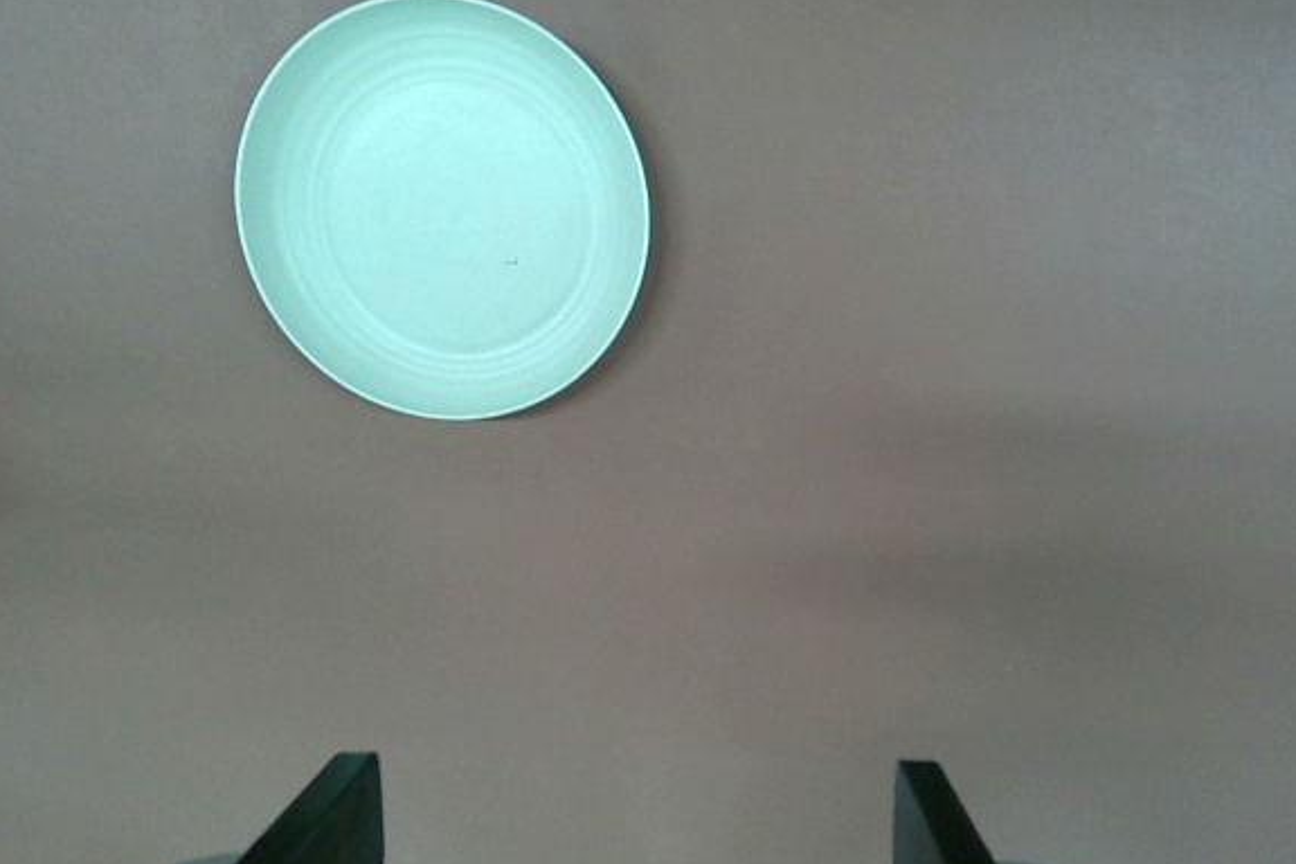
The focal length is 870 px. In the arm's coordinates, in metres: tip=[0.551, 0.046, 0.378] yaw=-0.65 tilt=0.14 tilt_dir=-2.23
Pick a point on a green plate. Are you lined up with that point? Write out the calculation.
Green plate: at (439, 205)
Going straight down, the gripper lands at: (679, 400)
Offset right in the picture ≈ -0.135 m
Offset up in the picture ≈ 0.116 m
Picture right, in the arm's axes = (cos(yaw), sin(yaw)) = (cos(-0.65), sin(-0.65)) = (0.796, -0.605)
Picture up, in the arm's axes = (-sin(yaw), cos(yaw)) = (0.605, 0.796)
Move = offset right * picture right + offset up * picture up = -0.135 * (0.796, -0.605) + 0.116 * (0.605, 0.796) = (-0.037, 0.174) m
Target = tip + move = (0.551, 0.046) + (-0.037, 0.174) = (0.514, 0.220) m
Distance to move = sqrt((-0.037)^2 + 0.174^2) = 0.178 m
Lined up (within 0.02 m)? 0.178 >= 0.02, so no
